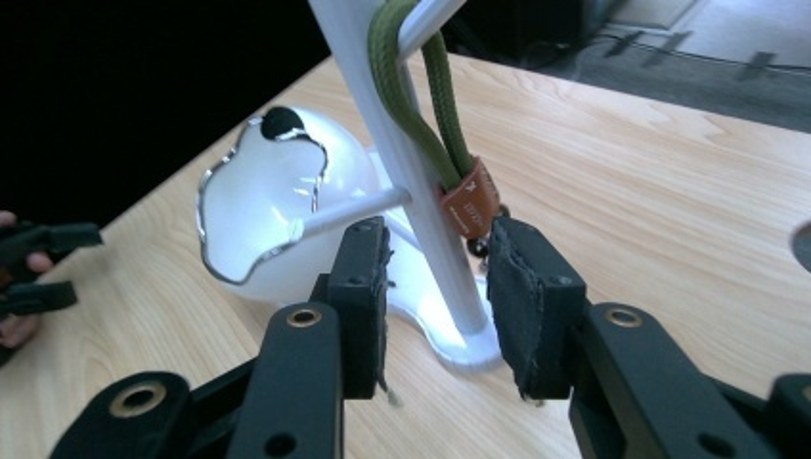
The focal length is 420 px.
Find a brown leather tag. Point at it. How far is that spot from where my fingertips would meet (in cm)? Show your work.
Where the fingertips would meet: pixel (437, 253), depth ≈ 11.2 cm
Brown leather tag: pixel (469, 201), depth ≈ 16.4 cm
Forward = object depth - fingertip depth = 16.4 - 11.2 = 5.2 cm
Right of the fingertips ≈ 1.7 cm
Down from the fingertips ≈ -1.7 cm
Straight-line distance = √(forward² + right² + down²) = √(5.2² + 1.7² + (-1.7)²) = 5.7 cm
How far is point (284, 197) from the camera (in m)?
0.338
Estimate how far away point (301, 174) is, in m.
0.319
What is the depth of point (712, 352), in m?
0.215
